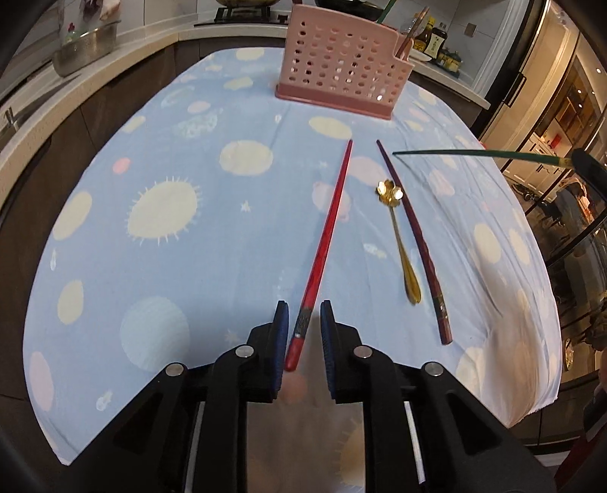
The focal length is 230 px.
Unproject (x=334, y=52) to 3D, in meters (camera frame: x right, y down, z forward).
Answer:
(0.039, -0.246, 0.218)

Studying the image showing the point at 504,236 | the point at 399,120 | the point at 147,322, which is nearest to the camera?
the point at 147,322

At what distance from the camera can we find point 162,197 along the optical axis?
0.160 meters

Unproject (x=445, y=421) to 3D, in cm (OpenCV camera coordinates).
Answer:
(3.9, 4.8, 4.1)

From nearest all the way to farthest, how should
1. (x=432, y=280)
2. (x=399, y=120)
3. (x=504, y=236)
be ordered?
(x=432, y=280)
(x=504, y=236)
(x=399, y=120)

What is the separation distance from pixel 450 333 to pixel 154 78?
85.8 cm

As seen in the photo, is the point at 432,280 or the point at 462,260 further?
the point at 462,260

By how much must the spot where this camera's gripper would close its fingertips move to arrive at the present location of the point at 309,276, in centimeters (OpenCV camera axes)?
(0.4, -1.5, 2.1)

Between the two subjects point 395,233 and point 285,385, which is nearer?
point 285,385

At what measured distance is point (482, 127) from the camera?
805 millimetres

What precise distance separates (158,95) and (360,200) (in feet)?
1.105

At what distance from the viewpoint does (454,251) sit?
0.632ft

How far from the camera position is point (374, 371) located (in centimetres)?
6.7

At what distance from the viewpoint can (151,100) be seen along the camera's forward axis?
0.797 feet

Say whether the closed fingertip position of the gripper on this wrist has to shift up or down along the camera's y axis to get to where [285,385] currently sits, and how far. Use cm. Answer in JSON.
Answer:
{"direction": "down", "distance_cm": 4.3}

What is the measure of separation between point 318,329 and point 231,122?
0.229 meters

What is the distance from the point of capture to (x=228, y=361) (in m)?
0.071

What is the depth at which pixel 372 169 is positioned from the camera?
227mm

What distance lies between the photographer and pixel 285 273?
150 mm

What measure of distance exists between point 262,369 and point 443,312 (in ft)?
0.477

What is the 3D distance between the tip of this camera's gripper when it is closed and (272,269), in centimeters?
3.3

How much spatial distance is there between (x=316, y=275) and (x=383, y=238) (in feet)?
0.223

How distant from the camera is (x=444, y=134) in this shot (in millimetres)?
349

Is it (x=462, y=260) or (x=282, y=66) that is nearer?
(x=462, y=260)

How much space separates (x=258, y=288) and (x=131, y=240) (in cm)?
10.3

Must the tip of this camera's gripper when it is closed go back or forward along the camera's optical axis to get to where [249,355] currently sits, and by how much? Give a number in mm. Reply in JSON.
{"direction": "back", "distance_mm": 56}

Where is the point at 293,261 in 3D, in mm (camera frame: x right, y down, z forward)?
(-7, 10, 155)
